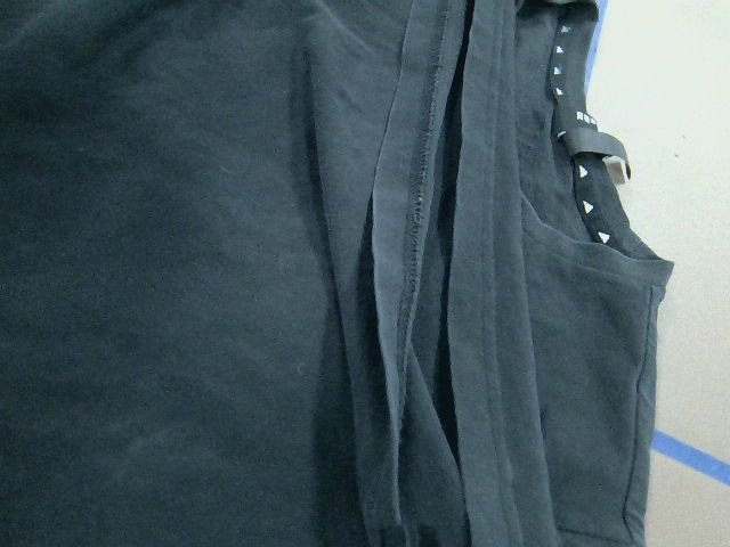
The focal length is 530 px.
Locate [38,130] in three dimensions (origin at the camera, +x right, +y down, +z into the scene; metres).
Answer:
(-0.130, -0.056, 0.208)

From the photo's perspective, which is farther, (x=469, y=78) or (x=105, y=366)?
(x=469, y=78)

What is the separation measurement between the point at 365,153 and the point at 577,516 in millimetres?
183

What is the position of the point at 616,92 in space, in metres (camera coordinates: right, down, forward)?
(0.163, -0.117, 0.343)

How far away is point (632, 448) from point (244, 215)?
19.7cm

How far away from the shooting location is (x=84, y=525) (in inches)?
6.45

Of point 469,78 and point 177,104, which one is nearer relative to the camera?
point 177,104

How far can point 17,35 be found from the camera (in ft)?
0.728

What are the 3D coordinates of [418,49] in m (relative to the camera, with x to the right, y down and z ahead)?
(0.029, -0.124, 0.295)

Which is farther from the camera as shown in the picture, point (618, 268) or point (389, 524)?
point (618, 268)

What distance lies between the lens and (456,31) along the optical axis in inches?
11.91

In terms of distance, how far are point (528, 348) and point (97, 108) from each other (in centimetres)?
21.1

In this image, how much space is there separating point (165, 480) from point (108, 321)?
0.059 metres

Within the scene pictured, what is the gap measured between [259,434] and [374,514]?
4.9 centimetres

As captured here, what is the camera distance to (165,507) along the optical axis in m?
0.171

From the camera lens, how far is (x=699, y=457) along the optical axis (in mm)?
250

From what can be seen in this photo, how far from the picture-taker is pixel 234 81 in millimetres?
248

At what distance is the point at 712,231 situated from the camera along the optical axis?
317 mm

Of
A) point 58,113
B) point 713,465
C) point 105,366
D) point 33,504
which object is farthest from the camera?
point 713,465

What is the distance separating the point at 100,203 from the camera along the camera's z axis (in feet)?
0.671

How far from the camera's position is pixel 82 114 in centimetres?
21.7

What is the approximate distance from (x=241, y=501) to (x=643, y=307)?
0.207 meters

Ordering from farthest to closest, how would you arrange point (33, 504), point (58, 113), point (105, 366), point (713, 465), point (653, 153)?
1. point (653, 153)
2. point (713, 465)
3. point (58, 113)
4. point (105, 366)
5. point (33, 504)
